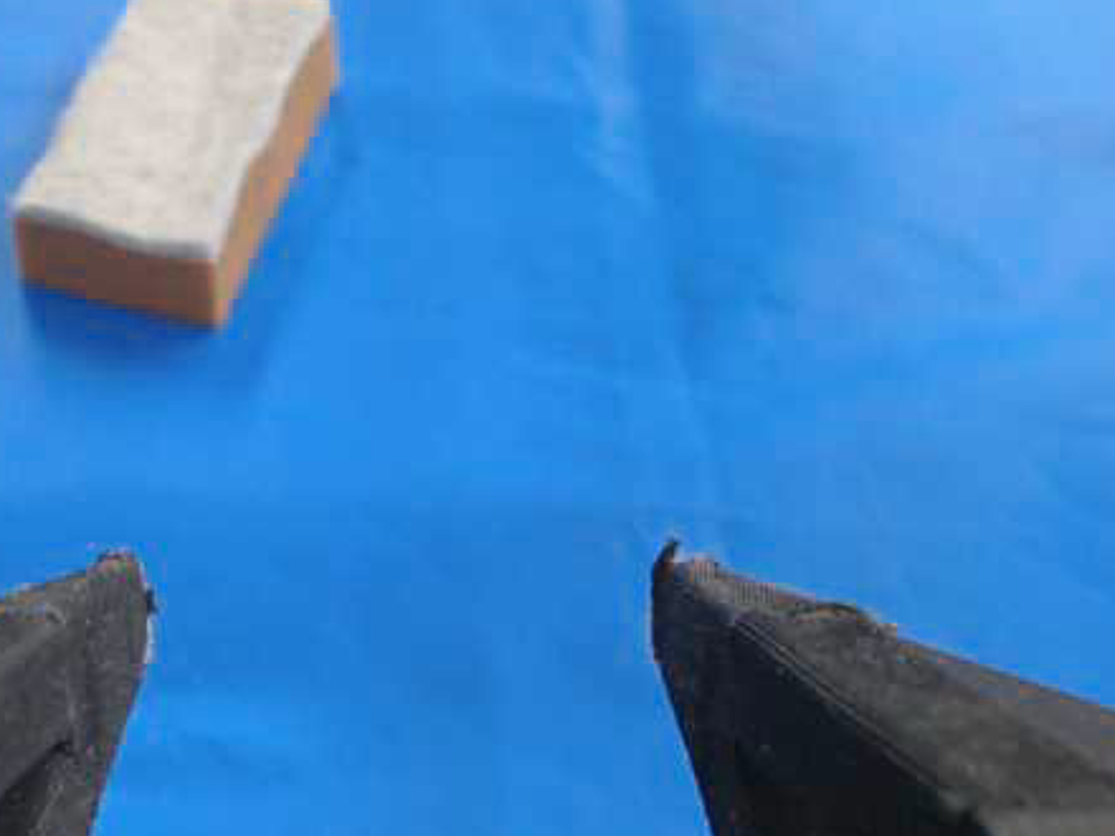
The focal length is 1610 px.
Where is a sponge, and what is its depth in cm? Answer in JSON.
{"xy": [148, 201], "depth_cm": 40.3}
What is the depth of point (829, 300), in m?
0.441
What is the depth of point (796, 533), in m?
0.391
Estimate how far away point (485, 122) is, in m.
0.478
